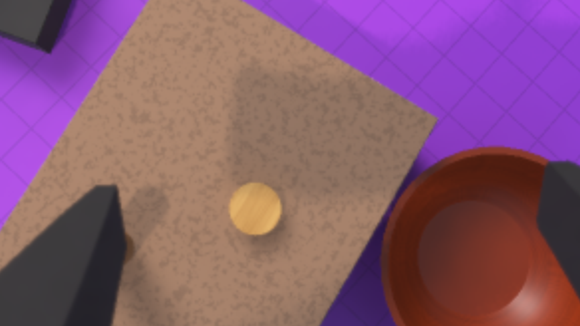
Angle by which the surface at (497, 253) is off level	0°
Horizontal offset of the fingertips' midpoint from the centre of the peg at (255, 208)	0.6 in
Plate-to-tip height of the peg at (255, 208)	0.3 in
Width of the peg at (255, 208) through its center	0.7 in
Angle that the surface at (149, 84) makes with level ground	0°
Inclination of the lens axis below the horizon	85°
